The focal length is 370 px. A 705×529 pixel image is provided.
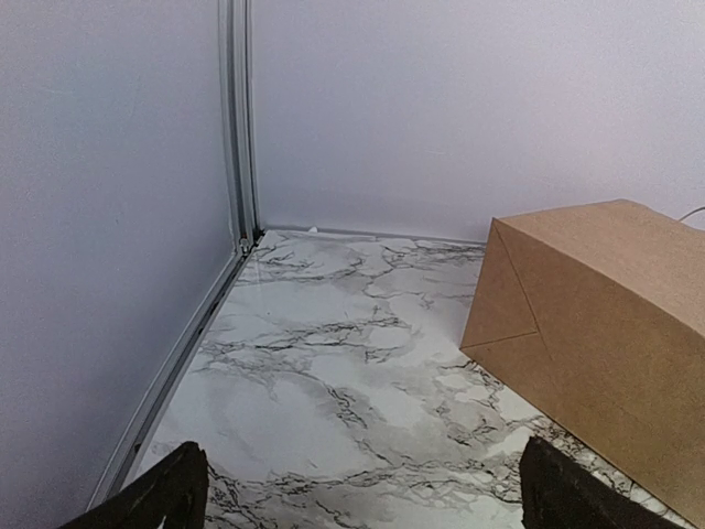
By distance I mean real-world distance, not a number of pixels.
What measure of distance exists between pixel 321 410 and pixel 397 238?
28.4 cm

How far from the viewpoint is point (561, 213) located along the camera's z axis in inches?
11.34

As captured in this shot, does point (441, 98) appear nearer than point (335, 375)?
No

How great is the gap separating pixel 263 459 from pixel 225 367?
8.9cm

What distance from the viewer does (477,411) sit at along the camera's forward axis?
0.807ft

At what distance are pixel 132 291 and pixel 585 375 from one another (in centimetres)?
34.6

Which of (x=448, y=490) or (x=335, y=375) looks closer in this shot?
(x=448, y=490)

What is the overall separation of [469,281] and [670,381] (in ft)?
0.803

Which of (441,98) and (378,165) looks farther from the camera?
(378,165)

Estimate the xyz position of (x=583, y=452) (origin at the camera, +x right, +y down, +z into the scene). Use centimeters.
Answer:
(15.8, 12.7, 20.8)

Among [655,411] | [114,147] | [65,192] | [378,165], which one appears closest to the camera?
[655,411]

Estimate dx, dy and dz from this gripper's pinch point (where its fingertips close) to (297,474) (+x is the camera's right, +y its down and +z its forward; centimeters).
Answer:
(-3.8, 7.1, 11.0)

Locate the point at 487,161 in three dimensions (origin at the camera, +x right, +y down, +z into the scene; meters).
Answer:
(0.160, -0.138, 0.433)

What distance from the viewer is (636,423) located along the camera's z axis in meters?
0.176

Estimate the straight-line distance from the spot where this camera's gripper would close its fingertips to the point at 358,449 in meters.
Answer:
0.142

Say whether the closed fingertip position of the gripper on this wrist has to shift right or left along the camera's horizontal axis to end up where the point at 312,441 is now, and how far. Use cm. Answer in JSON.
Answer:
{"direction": "left", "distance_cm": 3.1}

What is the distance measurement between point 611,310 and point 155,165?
36.6 cm

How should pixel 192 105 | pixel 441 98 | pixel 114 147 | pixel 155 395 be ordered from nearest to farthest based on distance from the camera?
pixel 114 147
pixel 155 395
pixel 192 105
pixel 441 98

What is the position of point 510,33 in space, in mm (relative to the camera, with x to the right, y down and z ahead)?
(175, -275, 345)

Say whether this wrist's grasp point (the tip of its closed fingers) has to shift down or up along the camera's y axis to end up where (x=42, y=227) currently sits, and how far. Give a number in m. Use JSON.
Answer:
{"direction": "up", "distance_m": 0.080}

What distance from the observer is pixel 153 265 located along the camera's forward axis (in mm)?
303

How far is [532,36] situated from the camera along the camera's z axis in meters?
0.343

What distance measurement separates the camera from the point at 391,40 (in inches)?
14.50

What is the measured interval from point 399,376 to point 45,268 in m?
0.259

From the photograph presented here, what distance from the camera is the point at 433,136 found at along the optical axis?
42.4 cm

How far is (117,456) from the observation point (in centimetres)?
22.7

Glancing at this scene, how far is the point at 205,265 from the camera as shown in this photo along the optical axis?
0.411 m
